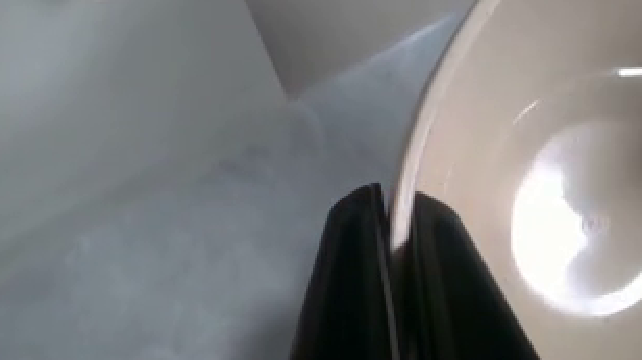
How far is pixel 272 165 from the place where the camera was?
2.373 ft

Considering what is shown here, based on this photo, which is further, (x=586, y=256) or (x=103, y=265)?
(x=103, y=265)

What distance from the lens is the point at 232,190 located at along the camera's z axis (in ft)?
2.362

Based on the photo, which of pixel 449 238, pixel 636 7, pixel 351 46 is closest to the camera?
pixel 449 238

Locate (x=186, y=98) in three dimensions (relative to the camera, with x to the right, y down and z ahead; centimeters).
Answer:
(-8.0, -4.8, 41.6)

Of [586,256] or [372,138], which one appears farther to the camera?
[372,138]

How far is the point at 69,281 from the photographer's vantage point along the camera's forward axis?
2.317 feet

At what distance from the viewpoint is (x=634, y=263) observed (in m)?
0.156

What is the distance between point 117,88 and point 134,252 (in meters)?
0.397

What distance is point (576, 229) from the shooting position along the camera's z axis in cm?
15.4

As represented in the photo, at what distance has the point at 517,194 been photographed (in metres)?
0.151

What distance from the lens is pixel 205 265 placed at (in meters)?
0.715

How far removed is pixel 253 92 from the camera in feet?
1.557

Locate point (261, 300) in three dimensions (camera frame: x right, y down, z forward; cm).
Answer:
(-6.2, 12.9, 71.5)

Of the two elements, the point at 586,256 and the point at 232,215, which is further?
the point at 232,215

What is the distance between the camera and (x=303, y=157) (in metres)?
0.725

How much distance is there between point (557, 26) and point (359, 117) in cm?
59.8

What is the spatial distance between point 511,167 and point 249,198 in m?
0.584

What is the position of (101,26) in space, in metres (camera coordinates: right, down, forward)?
(-0.087, -0.061, 0.281)

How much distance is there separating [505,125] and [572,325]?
0.050 meters

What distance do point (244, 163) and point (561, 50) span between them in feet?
1.958

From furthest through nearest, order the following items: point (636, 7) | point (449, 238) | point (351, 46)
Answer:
1. point (351, 46)
2. point (636, 7)
3. point (449, 238)

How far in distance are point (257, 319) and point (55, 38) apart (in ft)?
1.603
